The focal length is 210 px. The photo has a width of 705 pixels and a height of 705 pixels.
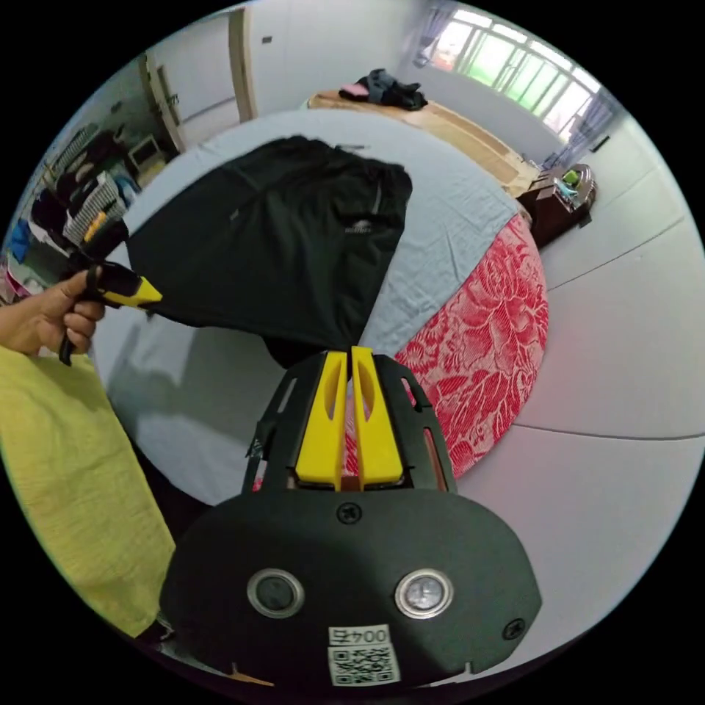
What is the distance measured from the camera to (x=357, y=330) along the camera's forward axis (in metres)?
0.479

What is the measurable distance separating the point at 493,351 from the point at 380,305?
37.5 cm

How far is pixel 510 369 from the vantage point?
0.535 meters

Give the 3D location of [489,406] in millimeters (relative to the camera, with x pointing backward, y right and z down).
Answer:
(-513, 410, 141)

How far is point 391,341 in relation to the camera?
503 mm

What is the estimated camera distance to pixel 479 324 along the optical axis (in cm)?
54.4

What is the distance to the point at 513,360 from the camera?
54.0 cm

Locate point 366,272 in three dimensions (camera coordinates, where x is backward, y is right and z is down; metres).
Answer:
(-0.490, 0.043, -0.216)

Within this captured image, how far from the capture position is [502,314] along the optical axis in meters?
0.558

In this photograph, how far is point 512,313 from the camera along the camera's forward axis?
1.846 ft

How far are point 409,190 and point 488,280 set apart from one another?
16.15 inches

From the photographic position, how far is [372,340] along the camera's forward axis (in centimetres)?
49.6

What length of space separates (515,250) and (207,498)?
1368 millimetres

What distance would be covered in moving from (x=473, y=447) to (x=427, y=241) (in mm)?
632

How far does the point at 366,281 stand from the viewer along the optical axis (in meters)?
0.487

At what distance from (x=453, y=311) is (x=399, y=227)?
0.299 metres

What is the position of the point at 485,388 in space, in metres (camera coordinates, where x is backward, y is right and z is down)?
(-0.519, 0.395, 0.089)

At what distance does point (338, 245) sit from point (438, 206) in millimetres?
428

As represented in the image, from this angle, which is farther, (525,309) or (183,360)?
(525,309)
